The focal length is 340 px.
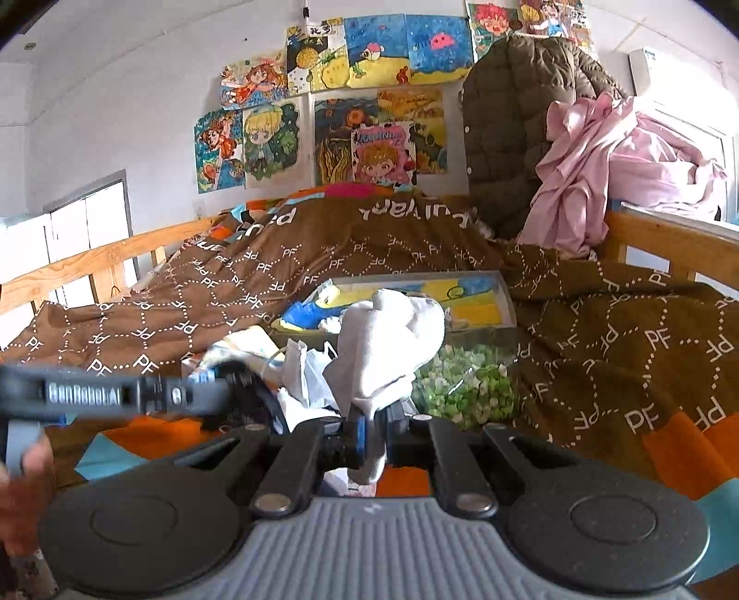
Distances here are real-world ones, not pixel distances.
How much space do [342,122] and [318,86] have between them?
0.667 feet

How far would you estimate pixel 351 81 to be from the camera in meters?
1.157

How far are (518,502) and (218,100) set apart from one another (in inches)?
67.14

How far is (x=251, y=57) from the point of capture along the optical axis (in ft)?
3.667

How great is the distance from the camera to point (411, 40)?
1.067m

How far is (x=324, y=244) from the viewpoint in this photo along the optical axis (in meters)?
0.845

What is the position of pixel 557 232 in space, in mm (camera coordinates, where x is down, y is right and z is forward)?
(-174, 362, 596)

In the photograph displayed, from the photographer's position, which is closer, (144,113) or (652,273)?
(652,273)

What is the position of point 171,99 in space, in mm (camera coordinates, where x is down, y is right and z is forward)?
(-1081, -990, 1188)

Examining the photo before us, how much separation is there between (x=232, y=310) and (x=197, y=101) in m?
1.281

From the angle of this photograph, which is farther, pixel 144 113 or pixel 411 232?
pixel 144 113

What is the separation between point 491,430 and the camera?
86mm

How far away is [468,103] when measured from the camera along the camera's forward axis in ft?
3.041

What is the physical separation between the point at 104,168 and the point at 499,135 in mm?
1957

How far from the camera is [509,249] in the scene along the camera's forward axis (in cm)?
69.2

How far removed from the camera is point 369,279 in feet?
2.371

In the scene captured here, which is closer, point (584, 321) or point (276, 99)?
point (584, 321)
